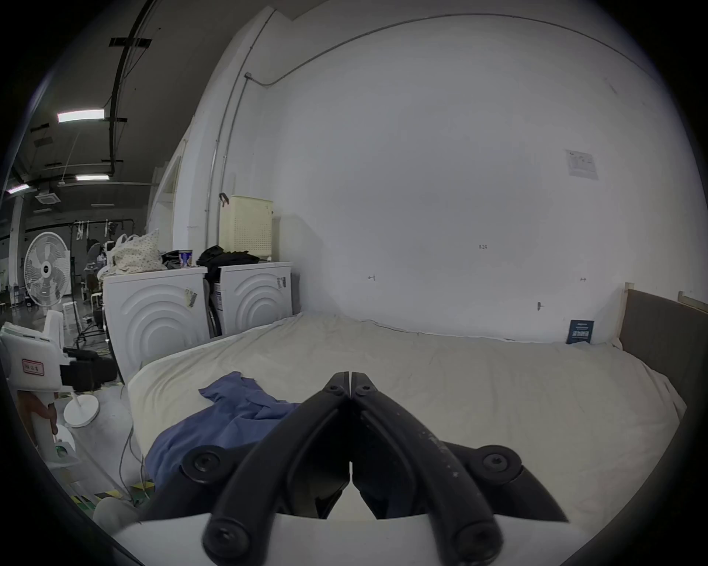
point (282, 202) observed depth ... 1.64 m
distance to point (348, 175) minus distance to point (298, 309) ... -0.35 m
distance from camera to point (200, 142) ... 1.35 m
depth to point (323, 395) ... 0.08 m
